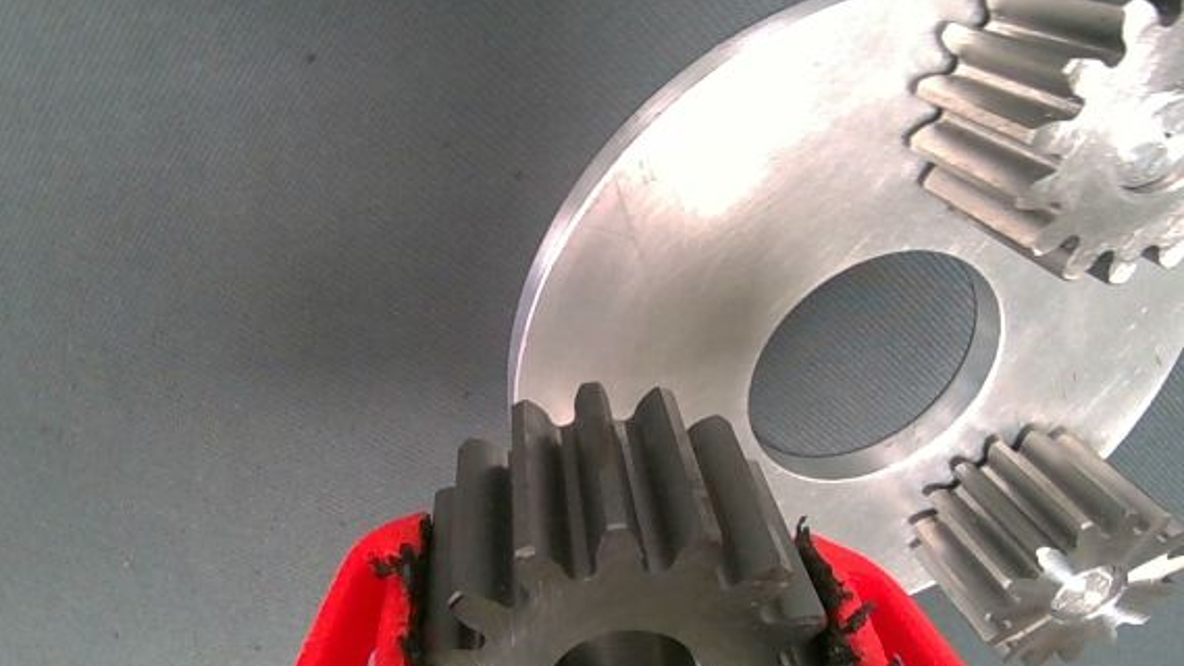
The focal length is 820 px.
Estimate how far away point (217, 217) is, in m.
0.126
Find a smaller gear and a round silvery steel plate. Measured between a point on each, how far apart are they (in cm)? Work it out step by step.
Smaller gear: pixel (1043, 544), depth ~ 15.2 cm
Round silvery steel plate: pixel (764, 175), depth ~ 13.1 cm
Difference across the image ~ 8.8 cm
Depth difference = 15.2 - 13.1 = 2.1 cm
Straight-line distance = sqrt(difference across the image**2 + depth difference**2) = sqrt(8.8**2 + 2.1**2) = 9.0 cm
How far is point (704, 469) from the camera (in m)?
0.087
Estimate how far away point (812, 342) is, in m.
0.158
